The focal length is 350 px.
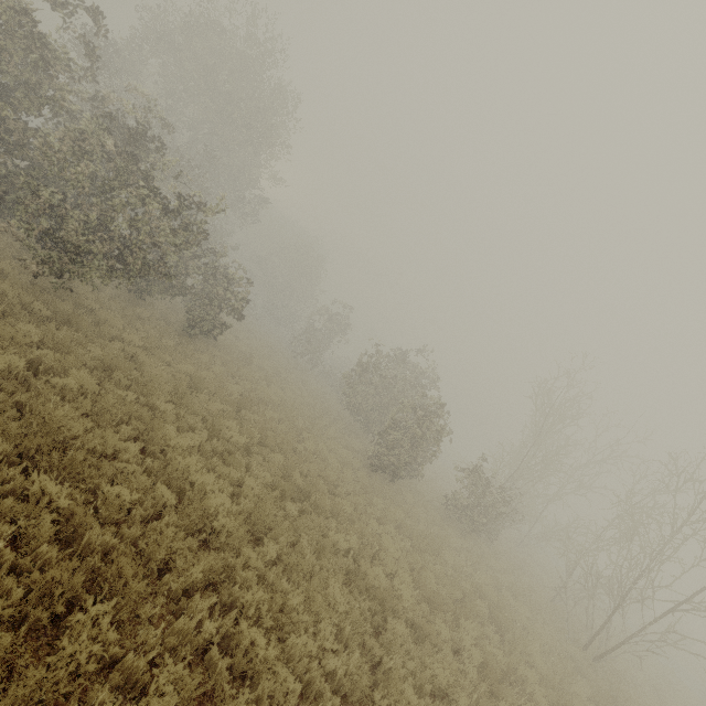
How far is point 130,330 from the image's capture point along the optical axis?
1237cm

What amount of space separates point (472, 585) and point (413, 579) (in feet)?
9.52

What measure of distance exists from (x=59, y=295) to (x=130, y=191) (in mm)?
4331

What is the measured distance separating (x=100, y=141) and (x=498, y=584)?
2086 centimetres

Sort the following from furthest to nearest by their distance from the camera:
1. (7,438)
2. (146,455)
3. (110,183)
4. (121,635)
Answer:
(110,183) > (146,455) > (7,438) > (121,635)

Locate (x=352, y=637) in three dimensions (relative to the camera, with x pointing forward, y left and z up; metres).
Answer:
(6.44, 0.01, -5.18)

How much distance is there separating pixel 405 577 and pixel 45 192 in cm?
1492

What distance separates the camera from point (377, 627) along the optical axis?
745 cm

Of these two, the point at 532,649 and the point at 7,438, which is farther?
the point at 532,649

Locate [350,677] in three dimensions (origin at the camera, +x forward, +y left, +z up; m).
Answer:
(5.55, 0.04, -5.11)

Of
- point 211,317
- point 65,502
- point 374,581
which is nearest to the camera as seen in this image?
point 65,502

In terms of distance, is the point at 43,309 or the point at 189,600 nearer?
the point at 189,600

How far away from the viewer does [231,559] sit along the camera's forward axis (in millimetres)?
6020

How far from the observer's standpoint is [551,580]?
866 inches

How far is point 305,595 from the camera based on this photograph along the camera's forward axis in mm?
6320

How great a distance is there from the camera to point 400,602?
27.5 feet

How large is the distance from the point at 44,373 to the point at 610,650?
20044mm

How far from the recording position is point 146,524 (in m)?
5.96

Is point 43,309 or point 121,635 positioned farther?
point 43,309

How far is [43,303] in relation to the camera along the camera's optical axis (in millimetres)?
9594

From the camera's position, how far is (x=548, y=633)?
12930mm

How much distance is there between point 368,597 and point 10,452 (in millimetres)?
7265
